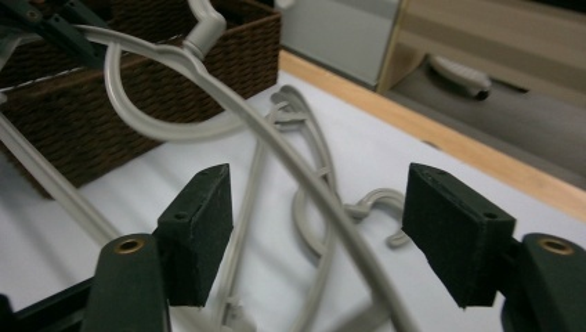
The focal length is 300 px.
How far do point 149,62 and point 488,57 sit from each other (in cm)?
133.9

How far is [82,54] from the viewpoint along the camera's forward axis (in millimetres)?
201

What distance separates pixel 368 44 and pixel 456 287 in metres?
1.586

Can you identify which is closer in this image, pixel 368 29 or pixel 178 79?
pixel 178 79

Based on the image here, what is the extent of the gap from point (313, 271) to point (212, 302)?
97mm

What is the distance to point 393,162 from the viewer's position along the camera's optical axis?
0.408m

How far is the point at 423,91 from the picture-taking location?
5.637 ft

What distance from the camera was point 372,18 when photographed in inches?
55.56

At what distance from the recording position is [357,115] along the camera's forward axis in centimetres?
48.0

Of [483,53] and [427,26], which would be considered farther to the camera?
[427,26]

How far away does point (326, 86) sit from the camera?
0.576m

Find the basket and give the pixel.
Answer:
(172, 76)

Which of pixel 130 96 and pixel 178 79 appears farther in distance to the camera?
pixel 178 79

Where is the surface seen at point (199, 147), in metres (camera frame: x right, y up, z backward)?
(-0.125, 0.025, -0.405)

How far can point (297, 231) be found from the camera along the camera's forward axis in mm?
321

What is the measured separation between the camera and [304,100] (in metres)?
0.441

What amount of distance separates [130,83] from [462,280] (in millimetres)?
354

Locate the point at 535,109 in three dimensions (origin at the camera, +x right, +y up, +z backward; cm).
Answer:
(135.7, 31.1, -166.3)
